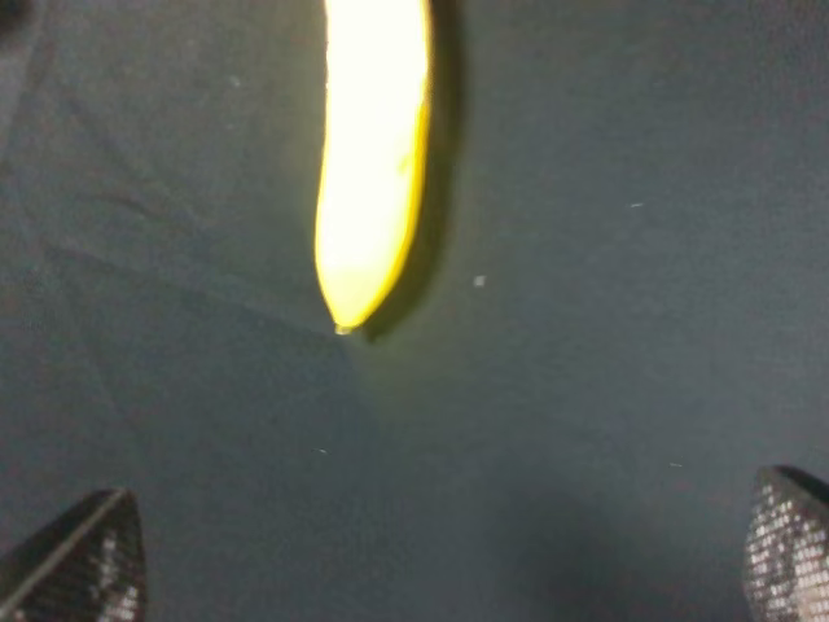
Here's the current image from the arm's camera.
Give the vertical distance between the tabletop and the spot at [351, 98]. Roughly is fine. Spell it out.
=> Forty millimetres
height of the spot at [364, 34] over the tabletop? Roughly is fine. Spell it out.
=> Forty-two millimetres
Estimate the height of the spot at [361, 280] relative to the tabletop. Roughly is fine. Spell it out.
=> Thirty-three millimetres
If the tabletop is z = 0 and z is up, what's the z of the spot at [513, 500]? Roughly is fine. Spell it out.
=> Zero millimetres
